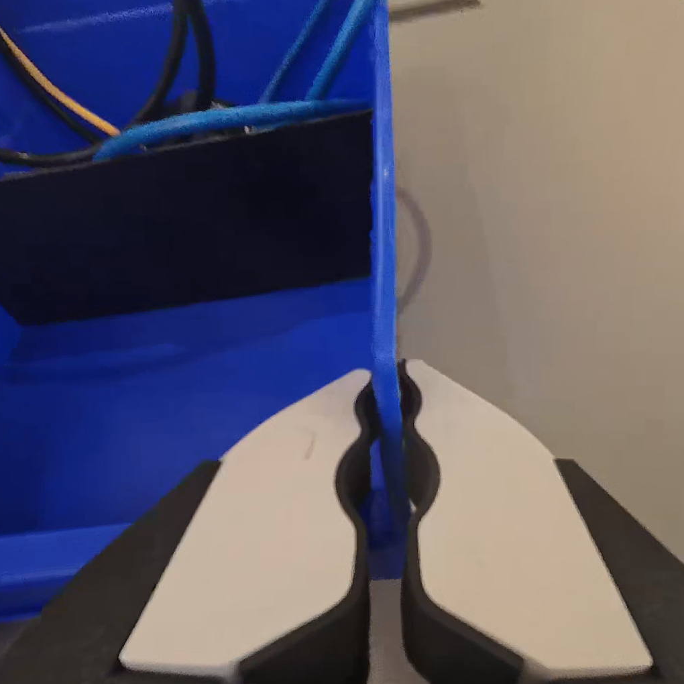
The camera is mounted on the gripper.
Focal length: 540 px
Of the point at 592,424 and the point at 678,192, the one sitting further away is the point at 678,192.
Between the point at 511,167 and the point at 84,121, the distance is 24 centimeters.
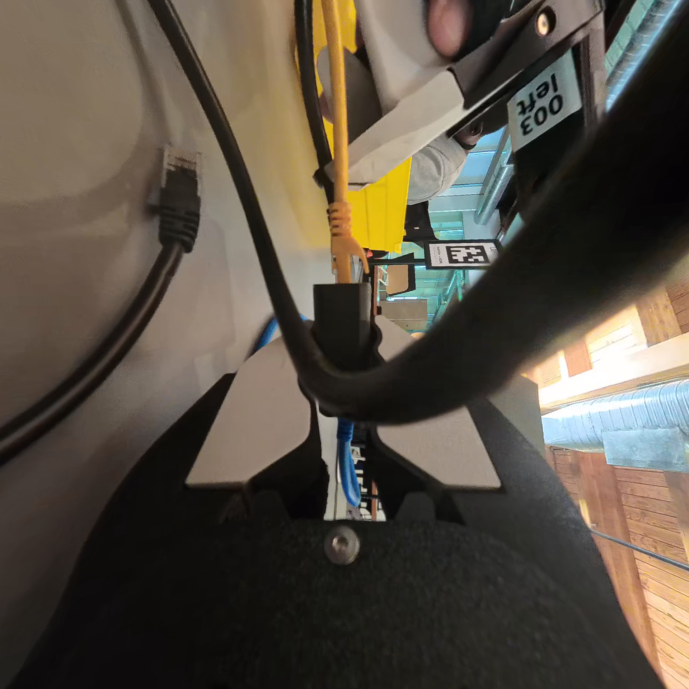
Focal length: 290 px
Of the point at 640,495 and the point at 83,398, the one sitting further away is the point at 640,495.
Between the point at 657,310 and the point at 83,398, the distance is 411 centimeters.
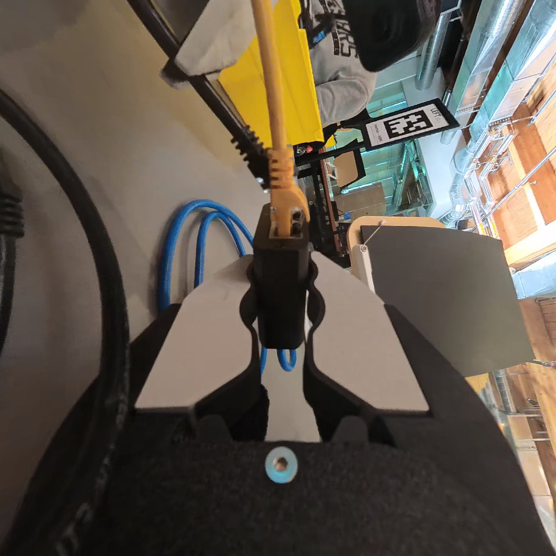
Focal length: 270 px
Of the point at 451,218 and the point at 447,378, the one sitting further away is the point at 451,218.
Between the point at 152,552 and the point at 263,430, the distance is 23 centimeters.
